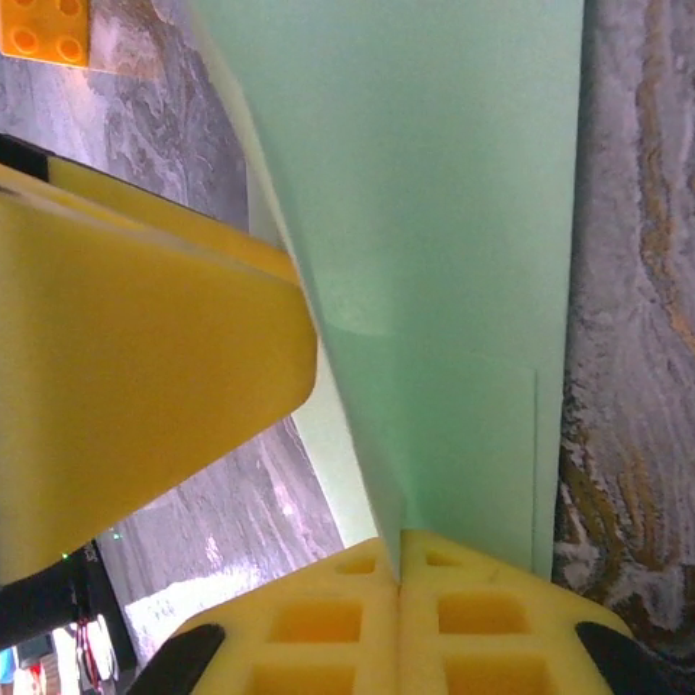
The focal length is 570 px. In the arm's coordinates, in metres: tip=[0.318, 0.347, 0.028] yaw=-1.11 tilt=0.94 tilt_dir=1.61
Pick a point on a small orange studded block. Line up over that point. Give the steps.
Small orange studded block: pixel (36, 29)
Where the gripper would land: (447, 543)
Gap right in the image ≈ -0.210 m
Gap up in the image ≈ 0.153 m
Image right, in the arm's axes = (cos(yaw), sin(yaw)) = (cos(-1.11), sin(-1.11)) = (0.445, -0.896)
Image up, in the arm's axes = (-sin(yaw), cos(yaw)) = (0.896, 0.445)
Move = gap right × image right + gap up × image up = -0.210 × (0.445, -0.896) + 0.153 × (0.896, 0.445) = (0.044, 0.256) m
New position = tip + move = (0.318, 0.347) + (0.044, 0.256) = (0.362, 0.603) m
Length of the move = √(0.044² + 0.256²) = 0.260 m
Lined up before moving (within 0.02 m)? 0.260 ≥ 0.02, so no
